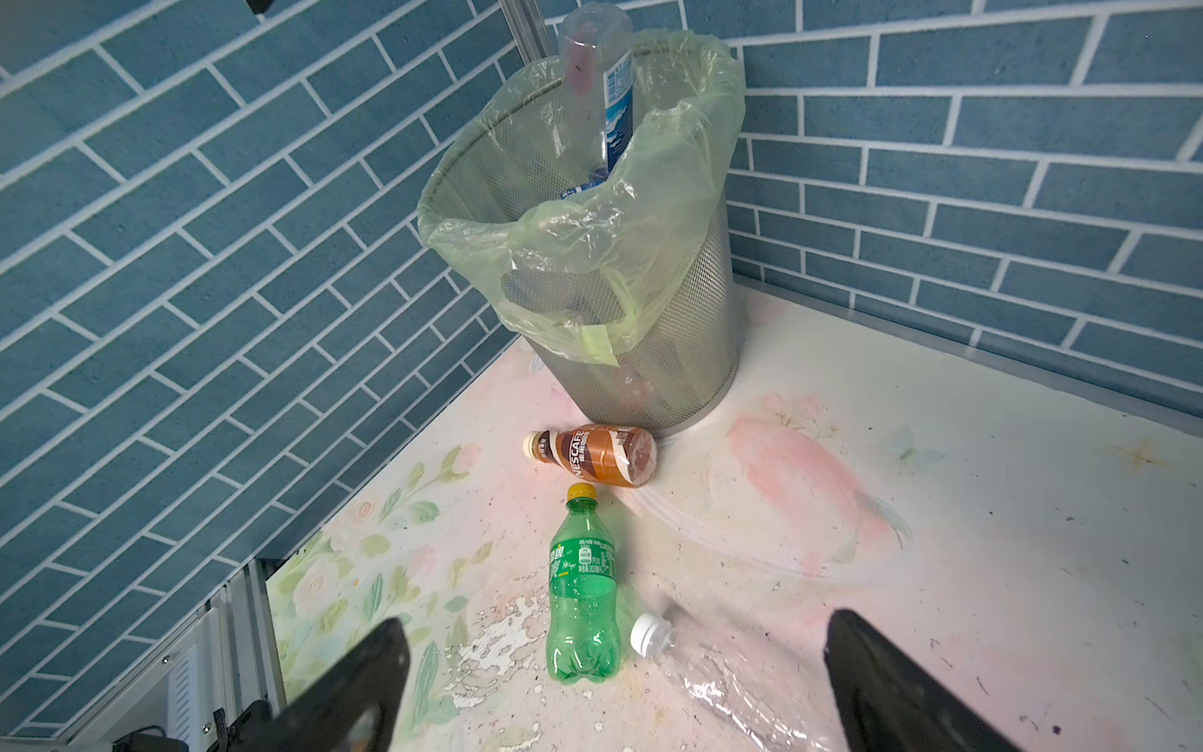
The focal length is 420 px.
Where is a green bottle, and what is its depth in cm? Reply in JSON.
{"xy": [583, 638], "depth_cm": 34.1}
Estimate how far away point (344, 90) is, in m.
0.485
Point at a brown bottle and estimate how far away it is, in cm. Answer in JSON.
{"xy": [608, 455], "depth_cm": 42.5}
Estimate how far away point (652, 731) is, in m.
0.337
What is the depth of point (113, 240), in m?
0.413
